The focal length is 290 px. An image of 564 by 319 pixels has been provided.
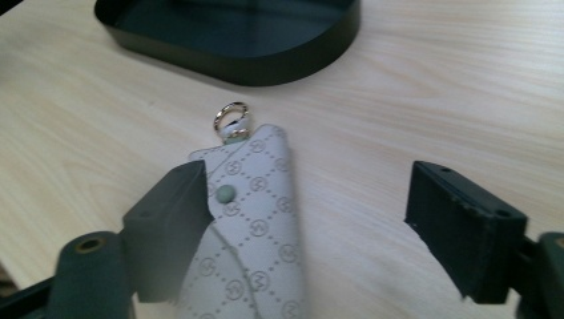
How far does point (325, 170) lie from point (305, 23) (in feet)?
0.488

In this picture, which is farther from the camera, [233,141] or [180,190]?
[233,141]

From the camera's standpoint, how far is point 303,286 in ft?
0.435

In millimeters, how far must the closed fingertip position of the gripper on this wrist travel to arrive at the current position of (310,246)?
60

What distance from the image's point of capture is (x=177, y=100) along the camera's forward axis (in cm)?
24.2

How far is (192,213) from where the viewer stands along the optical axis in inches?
3.26

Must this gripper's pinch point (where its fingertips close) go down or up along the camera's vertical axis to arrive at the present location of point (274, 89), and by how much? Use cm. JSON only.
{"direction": "up", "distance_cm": 6.0}

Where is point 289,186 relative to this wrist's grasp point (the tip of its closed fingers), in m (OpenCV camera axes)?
(-0.005, 0.008, 0.045)

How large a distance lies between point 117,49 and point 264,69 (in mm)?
195

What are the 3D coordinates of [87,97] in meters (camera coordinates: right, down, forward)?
(-0.185, -0.059, 0.274)

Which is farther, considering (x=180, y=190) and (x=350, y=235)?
(x=350, y=235)

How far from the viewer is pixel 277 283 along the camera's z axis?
125 mm

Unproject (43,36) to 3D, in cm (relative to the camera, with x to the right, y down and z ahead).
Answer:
(-30.4, -15.7, 36.6)

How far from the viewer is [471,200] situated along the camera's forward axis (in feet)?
0.235

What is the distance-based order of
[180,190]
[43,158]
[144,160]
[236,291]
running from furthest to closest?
[43,158]
[144,160]
[236,291]
[180,190]

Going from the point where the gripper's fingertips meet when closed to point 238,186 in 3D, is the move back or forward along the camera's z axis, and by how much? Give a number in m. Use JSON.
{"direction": "forward", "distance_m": 0.041}

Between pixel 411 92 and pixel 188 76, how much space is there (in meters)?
0.184

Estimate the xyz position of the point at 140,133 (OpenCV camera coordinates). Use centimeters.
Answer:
(-11.3, -2.1, 23.1)

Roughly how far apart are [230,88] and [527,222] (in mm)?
209

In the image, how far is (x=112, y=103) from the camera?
26.0 centimetres

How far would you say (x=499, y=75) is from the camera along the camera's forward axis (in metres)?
0.187

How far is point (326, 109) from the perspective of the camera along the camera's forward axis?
0.664 ft

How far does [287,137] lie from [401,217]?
0.285ft

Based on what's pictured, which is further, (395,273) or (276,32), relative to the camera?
(276,32)

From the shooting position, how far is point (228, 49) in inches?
10.29

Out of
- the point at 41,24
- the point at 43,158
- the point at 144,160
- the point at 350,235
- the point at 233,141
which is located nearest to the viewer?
the point at 350,235
